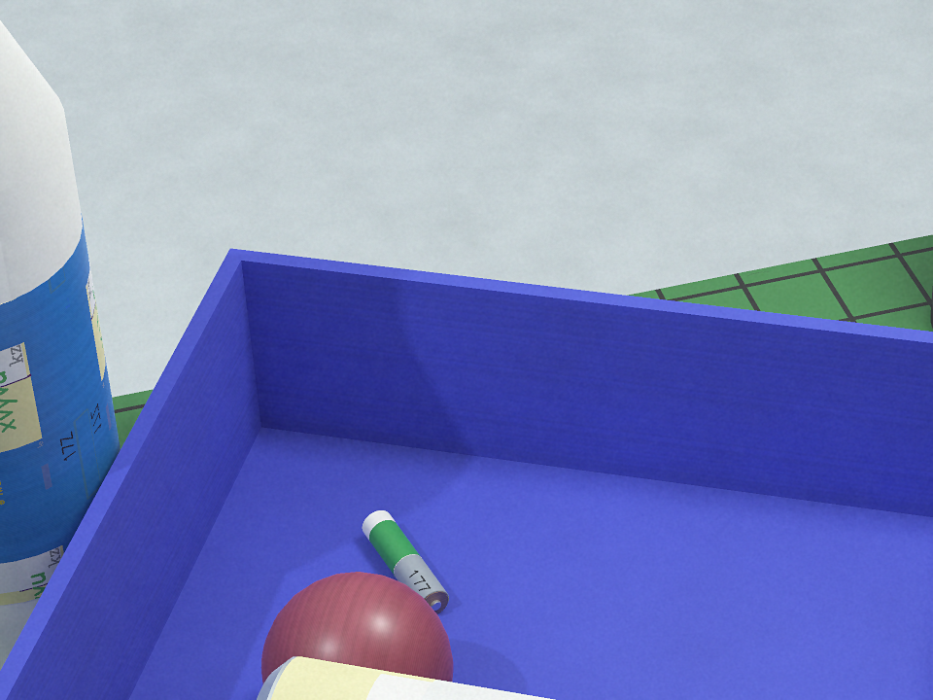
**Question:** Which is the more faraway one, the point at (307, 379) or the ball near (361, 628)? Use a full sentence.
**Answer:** Between the ball near (361, 628) and the point at (307, 379), the one that lies farther from the camera is the point at (307, 379).

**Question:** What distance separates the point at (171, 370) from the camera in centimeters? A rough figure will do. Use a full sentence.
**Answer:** The picture puts the point at (171, 370) at a depth of 83 cm.

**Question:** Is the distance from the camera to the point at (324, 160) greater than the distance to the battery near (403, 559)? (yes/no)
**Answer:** Yes

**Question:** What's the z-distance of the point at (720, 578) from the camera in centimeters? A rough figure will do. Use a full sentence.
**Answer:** The camera sees the point at (720, 578) at a depth of 85 cm.

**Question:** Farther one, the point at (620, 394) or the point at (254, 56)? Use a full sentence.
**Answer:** From the camera's viewpoint, the farther of the point at (620, 394) and the point at (254, 56) is the point at (254, 56).

